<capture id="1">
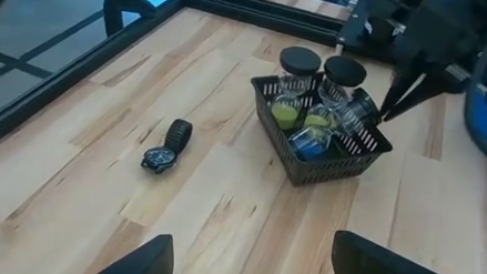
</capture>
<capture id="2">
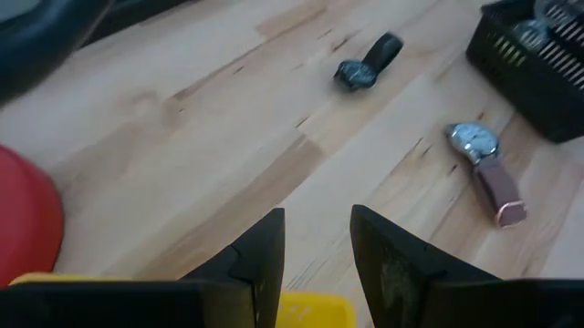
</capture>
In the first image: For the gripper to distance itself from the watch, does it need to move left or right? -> right
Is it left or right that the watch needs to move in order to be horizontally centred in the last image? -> left
